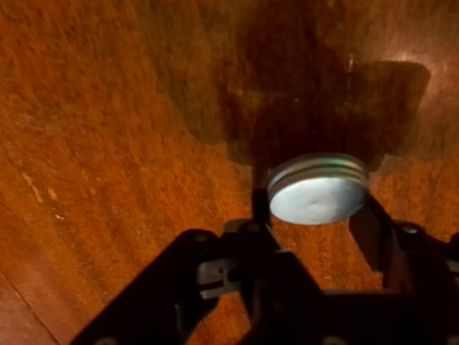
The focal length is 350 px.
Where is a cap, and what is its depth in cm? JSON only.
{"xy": [319, 199], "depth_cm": 14.4}
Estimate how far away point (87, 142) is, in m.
0.165
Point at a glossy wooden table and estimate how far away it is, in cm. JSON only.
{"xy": [80, 144], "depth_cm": 16.7}
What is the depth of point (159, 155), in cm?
16.7
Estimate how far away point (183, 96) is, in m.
0.150
